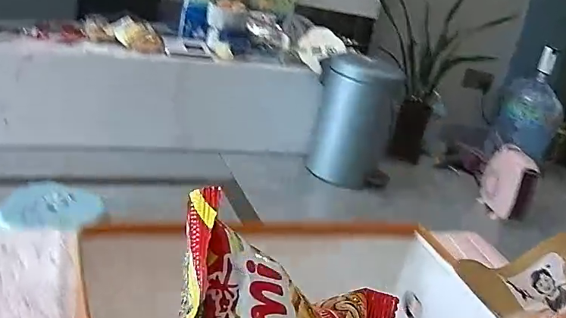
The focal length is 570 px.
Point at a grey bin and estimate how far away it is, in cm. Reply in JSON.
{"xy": [364, 88], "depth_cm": 166.7}
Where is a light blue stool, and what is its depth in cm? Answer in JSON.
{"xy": [36, 204], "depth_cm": 108.7}
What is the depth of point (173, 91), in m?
1.68
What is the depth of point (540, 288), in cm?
22.0
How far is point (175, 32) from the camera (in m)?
1.83
